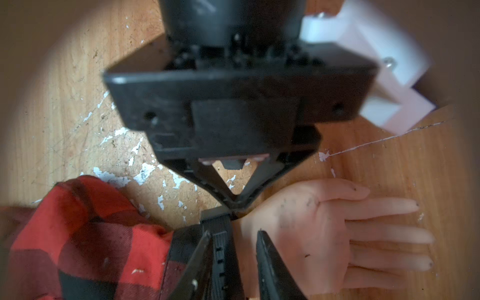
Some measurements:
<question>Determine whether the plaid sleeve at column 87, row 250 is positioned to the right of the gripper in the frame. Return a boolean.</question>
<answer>False</answer>
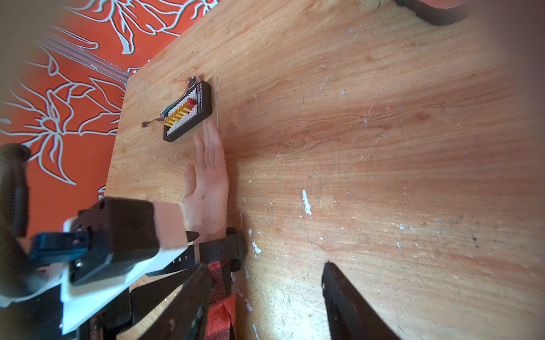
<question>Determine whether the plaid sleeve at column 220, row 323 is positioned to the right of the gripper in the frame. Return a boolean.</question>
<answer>False</answer>
